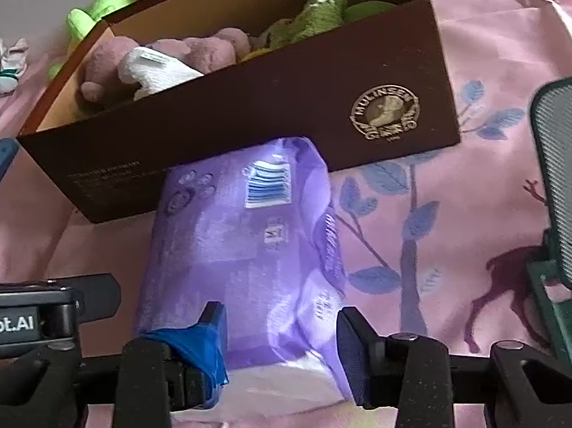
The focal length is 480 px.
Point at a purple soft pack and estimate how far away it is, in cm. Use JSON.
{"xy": [245, 226], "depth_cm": 24.7}
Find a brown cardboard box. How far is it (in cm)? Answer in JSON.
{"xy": [319, 86], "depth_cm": 27.7}
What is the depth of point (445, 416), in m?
0.06
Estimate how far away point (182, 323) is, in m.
0.21
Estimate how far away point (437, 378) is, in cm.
7.5
